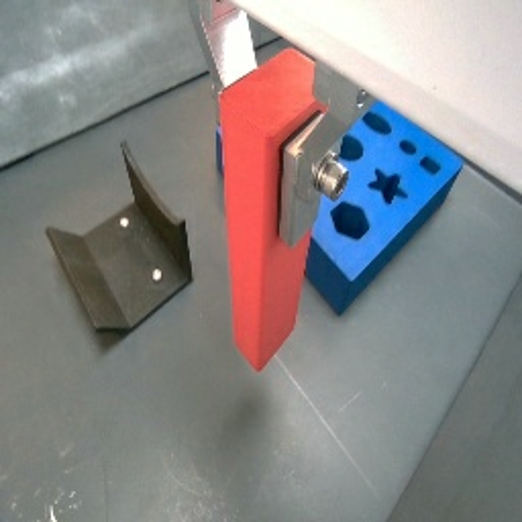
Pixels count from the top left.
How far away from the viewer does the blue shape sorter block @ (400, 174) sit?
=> Along the camera's viewing axis, the blue shape sorter block @ (400, 174) is 38.5 cm out.
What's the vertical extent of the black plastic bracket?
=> The black plastic bracket rises 5.9 cm from the tabletop.
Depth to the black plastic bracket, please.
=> Relative to the camera, the black plastic bracket sits at a depth of 35.7 cm.
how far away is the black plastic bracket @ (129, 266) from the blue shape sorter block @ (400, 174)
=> The Euclidean distance from the blue shape sorter block @ (400, 174) to the black plastic bracket @ (129, 266) measures 33.0 cm.
